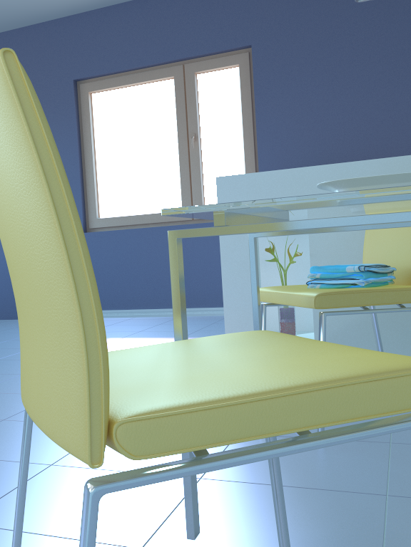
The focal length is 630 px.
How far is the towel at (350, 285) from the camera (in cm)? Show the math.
Endpoints: (307, 284), (392, 283)
True size ≈ 25.3 cm
Apparent size = sqrt((392 - 307)^2 + (284 - 283)^2) = 85 px
Depth = focal length * true size / apparent size = 630 * 25.3 / 85 = 187.5 cm
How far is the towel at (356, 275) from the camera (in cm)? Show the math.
Endpoints: (307, 276), (392, 275)
True size ≈ 25.1 cm
Apparent size = sqrt((392 - 307)^2 + (276 - 275)^2) = 85 px
Depth = focal length * true size / apparent size = 630 * 25.1 / 85 = 186.0 cm
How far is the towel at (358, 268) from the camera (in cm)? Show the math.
Endpoints: (310, 268), (395, 268)
True size ≈ 25.4 cm
Apparent size = 395 - 310 = 85 px
Depth = focal length * true size / apparent size = 630 * 25.4 / 85 = 188.3 cm
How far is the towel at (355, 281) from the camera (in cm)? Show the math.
Endpoints: (306, 284), (393, 280)
True size ≈ 26.0 cm
Apparent size = sqrt((393 - 306)^2 + (284 - 280)^2) = 87 px
Depth = focal length * true size / apparent size = 630 * 26.0 / 87 = 188.3 cm
